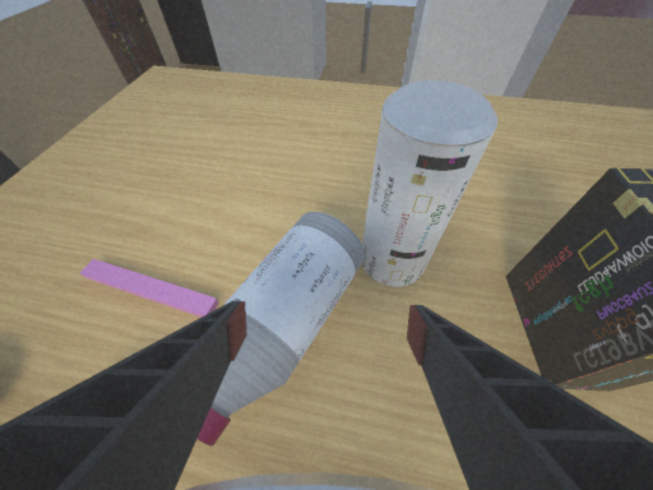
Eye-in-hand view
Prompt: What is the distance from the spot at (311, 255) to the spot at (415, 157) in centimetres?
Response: 8 cm

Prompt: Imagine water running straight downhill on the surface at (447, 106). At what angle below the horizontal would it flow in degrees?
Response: 0 degrees

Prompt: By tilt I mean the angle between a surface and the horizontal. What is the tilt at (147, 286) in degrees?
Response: 0 degrees

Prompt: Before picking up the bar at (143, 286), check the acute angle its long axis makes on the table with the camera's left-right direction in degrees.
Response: 18 degrees

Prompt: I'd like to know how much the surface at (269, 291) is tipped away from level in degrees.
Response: 1 degree

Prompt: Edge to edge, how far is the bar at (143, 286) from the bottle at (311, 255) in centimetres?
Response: 3 cm

